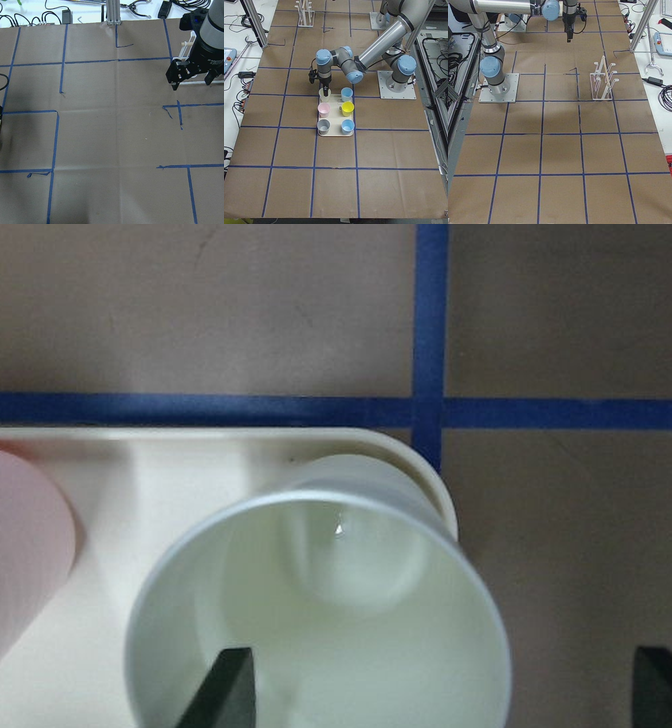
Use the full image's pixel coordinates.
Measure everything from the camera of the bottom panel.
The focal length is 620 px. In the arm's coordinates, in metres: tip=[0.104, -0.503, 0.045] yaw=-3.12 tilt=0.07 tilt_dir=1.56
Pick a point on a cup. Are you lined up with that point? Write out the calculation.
Cup: at (318, 635)
Going straight down, the gripper lands at: (450, 659)
Offset right in the image ≈ -0.037 m
Offset up in the image ≈ -0.007 m, ignoring height (the point only appears above the landing spot because of the viewpoint)
Image right, in the arm's axes = (cos(yaw), sin(yaw)) = (cos(-3.12), sin(-3.12)) = (-1.000, -0.022)
Image up, in the arm's axes = (-sin(yaw), cos(yaw)) = (0.022, -1.000)
Move = offset right × image right + offset up × image up = -0.037 × (-1.000, -0.022) + (-0.007) × (0.022, -1.000) = (0.037, 0.008) m
Target = tip + move = (0.104, -0.503) + (0.037, 0.008) = (0.141, -0.495) m
Distance to move = √(0.037² + 0.008²) = 0.038 m
Lined up (within 0.02 m)? 0.038 ≥ 0.02, so no
